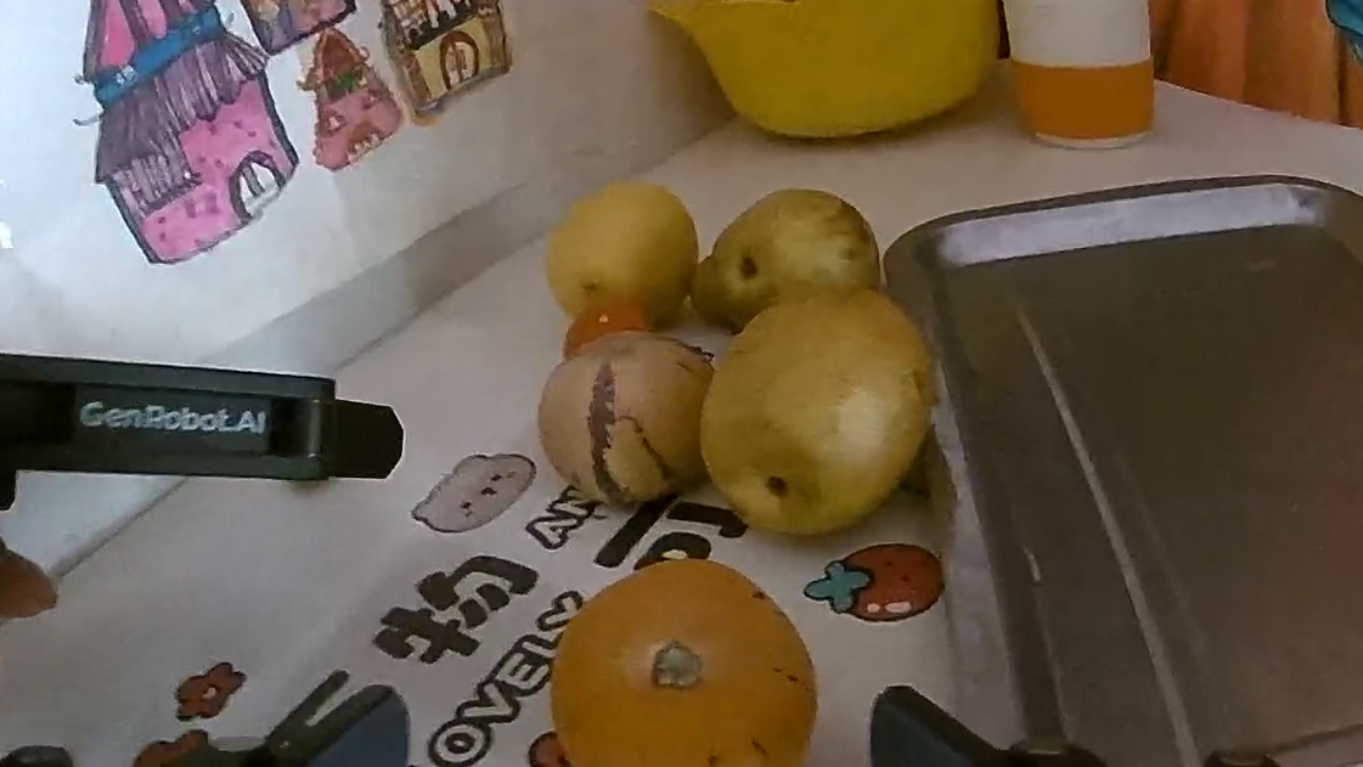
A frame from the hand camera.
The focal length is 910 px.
[request] the yellow pear at (820, 399) how wide
Tell me briefly.
[reply] Measured across, the yellow pear at (820, 399) comes to 5.1 centimetres.
[request] Please give distance of the yellow pear at (820, 399) from the orange dress at (1245, 32). Answer in a sentence.
[reply] The distance from the yellow pear at (820, 399) to the orange dress at (1245, 32) is 69.6 centimetres.
[request] Which has the lower depth value, the yellow pear at (820, 399) or the small orange fruit at (685, 678)? Answer in a sentence.
[reply] Between the yellow pear at (820, 399) and the small orange fruit at (685, 678), the lens is nearest to the small orange fruit.
